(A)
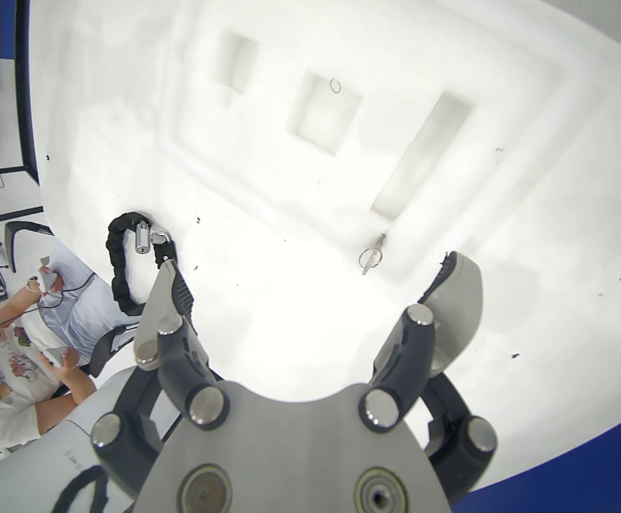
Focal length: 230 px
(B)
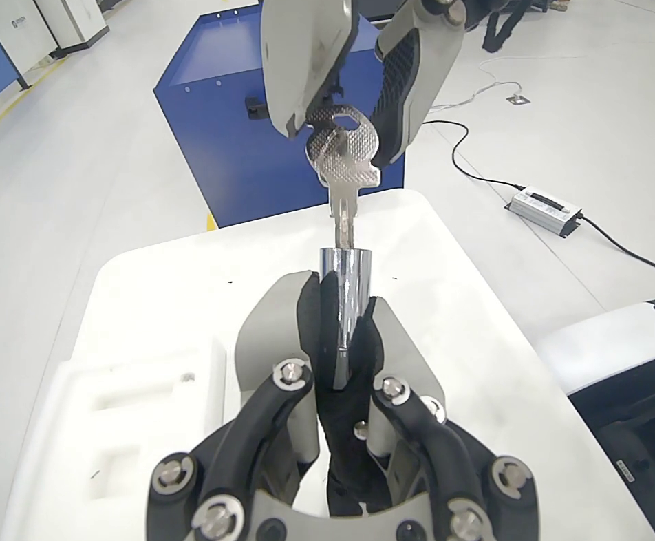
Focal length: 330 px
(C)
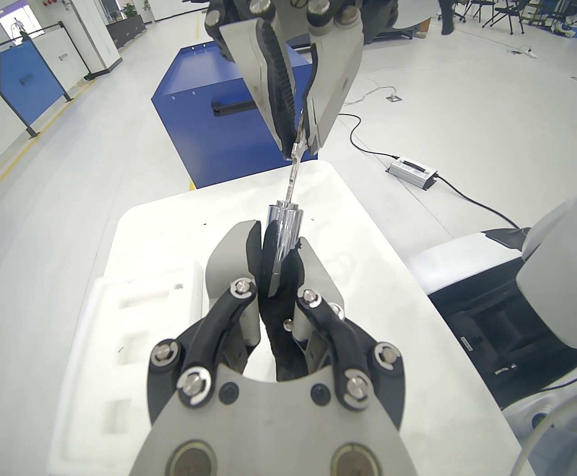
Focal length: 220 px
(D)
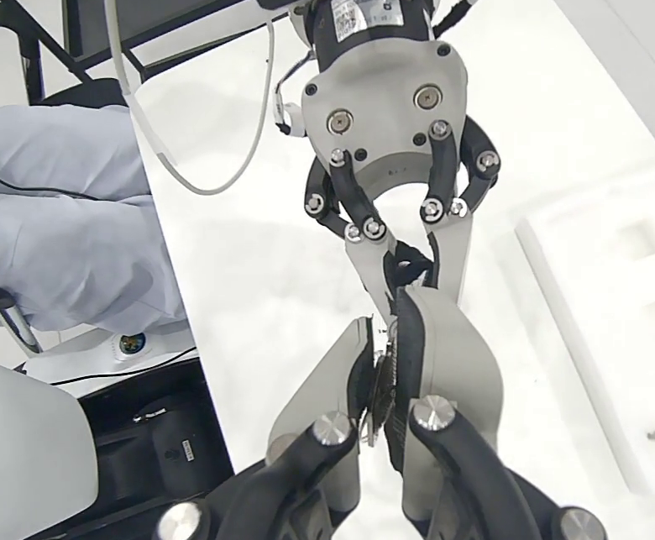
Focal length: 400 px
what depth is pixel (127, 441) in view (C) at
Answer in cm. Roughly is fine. 25 centimeters.
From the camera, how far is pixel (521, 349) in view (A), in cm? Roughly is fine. Around 21 centimeters.
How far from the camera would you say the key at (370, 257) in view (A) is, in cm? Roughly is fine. Roughly 20 centimeters.
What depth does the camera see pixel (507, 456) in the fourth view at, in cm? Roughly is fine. Roughly 37 centimeters.
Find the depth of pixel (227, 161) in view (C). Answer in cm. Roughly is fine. Close to 62 centimeters.
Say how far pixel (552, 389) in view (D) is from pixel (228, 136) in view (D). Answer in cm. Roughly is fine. Close to 51 centimeters.
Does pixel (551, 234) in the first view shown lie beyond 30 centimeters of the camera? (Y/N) N.
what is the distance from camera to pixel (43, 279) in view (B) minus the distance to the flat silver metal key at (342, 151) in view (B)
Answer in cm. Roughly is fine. By about 143 centimeters.
